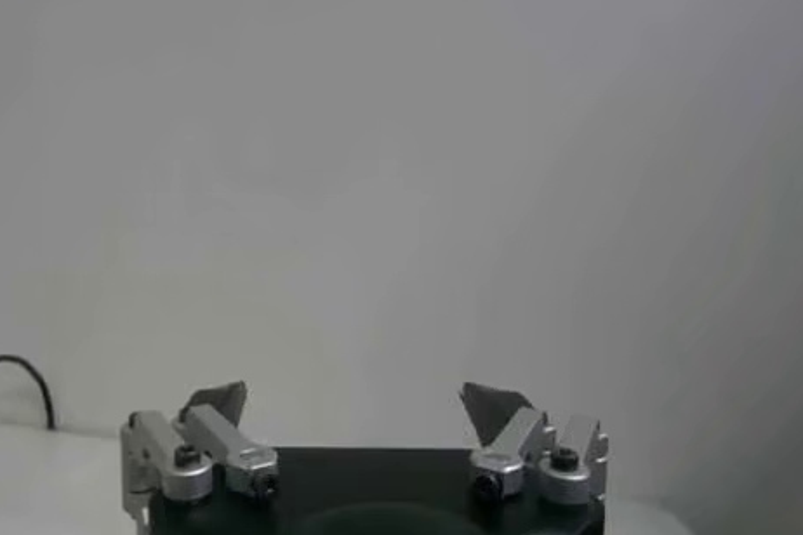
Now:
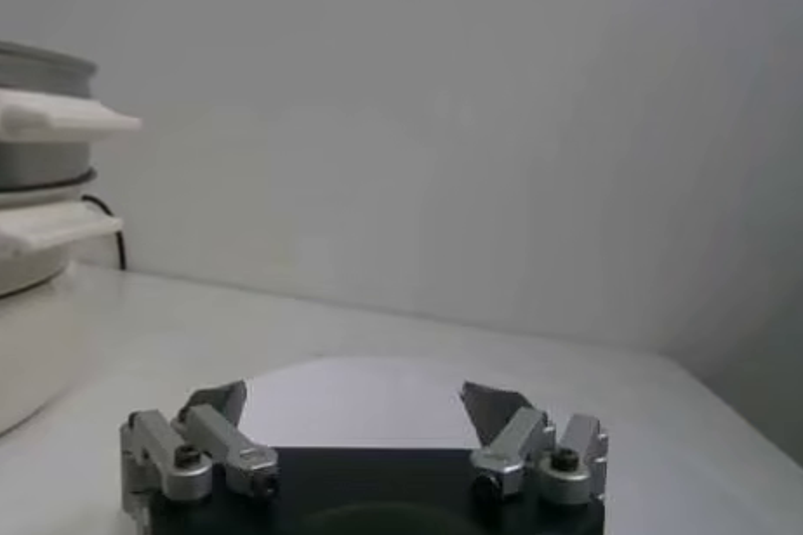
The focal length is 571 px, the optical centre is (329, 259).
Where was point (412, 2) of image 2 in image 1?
[336, 131]
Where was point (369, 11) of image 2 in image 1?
[291, 143]
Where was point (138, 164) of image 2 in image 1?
[61, 313]
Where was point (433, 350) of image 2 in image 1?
hidden
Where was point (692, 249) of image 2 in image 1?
[678, 379]
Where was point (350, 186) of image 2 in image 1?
[286, 328]
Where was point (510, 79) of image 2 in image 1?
[449, 204]
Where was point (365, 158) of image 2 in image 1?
[301, 297]
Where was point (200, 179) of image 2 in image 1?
[127, 327]
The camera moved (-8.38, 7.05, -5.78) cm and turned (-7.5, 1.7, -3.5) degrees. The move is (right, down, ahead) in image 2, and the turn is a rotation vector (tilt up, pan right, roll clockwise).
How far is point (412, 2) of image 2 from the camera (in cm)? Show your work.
Same point in image 1: (336, 131)
Lens distortion: small
Without the rotation = (336, 131) rotated by (7.5, -1.7, 3.5) degrees = (329, 50)
Parallax in x = 329 - 412 = -83 px
Pixels from centre = 329 - 329 = 0 px
Depth = (focal length * move right - pixels from centre * move ahead) / parallax = (571 * (-8.38) - 0 * (-5.78)) / (-83) = (-4784.98 - 0) / (-83) = -4784.98 / (-83) = 57.7 cm
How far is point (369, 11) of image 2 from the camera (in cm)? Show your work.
Same point in image 1: (291, 143)
Lens distortion: small
Without the rotation = (291, 143) rotated by (7.5, -1.7, 3.5) degrees = (282, 59)
Parallax in x = 282 - 369 = -87 px
Pixels from centre = 282 - 329 = -47 px
Depth = (focal length * move right - pixels from centre * move ahead) / parallax = (571 * (-8.38) - (-47) * (-5.78)) / (-87) = (-4784.98 - 271.66) / (-87) = -5056.64 / (-87) = 58.1 cm
